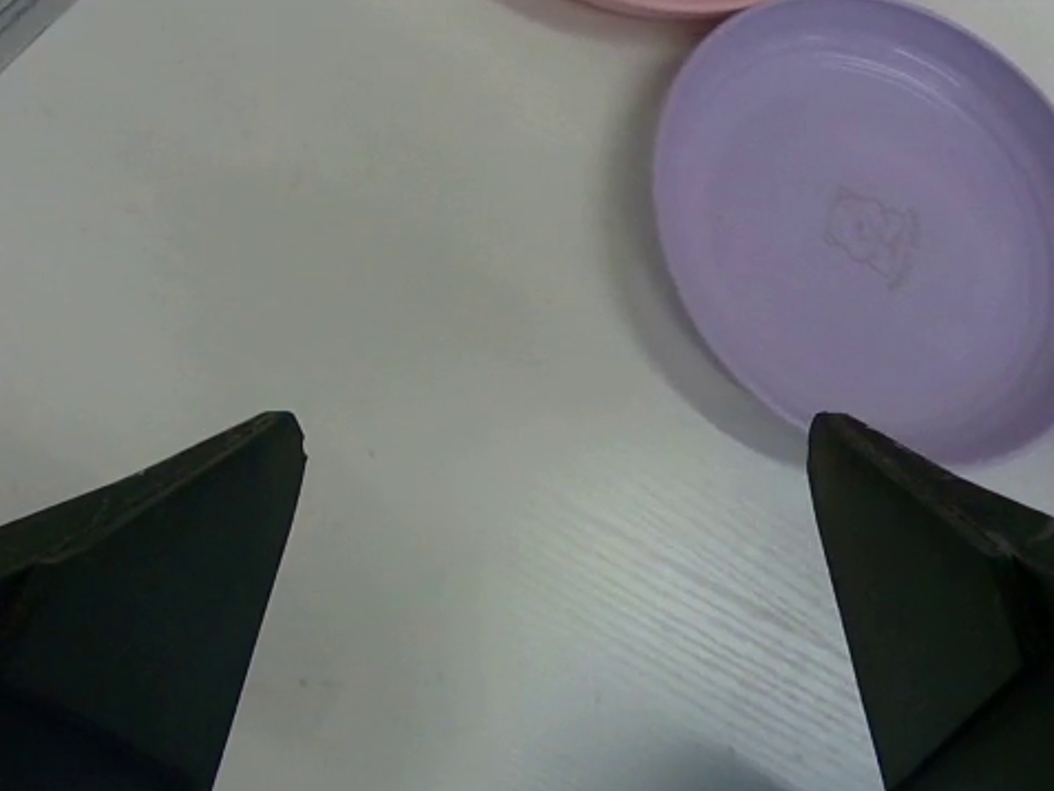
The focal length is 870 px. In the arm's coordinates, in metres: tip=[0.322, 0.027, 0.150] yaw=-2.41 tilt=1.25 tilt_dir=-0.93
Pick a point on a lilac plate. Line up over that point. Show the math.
Lilac plate: at (893, 226)
Spot straight below the gripper: (474, 533)
Error right in the picture ≈ 0.164 m
Error up in the picture ≈ 0.126 m
Picture right, in the arm's axes = (cos(yaw), sin(yaw)) = (cos(-2.41), sin(-2.41)) = (-0.744, -0.668)
Picture up, in the arm's axes = (-sin(yaw), cos(yaw)) = (0.668, -0.744)
Move = error right × picture right + error up × picture up = 0.164 × (-0.744, -0.668) + 0.126 × (0.668, -0.744) = (-0.038, -0.203) m
Target = tip + move = (0.322, 0.027) + (-0.038, -0.203) = (0.284, -0.176) m
Length of the move = √((-0.038)² + (-0.203)²) = 0.207 m
Lined up already (within 0.02 m)? 0.207 ≥ 0.02, so no
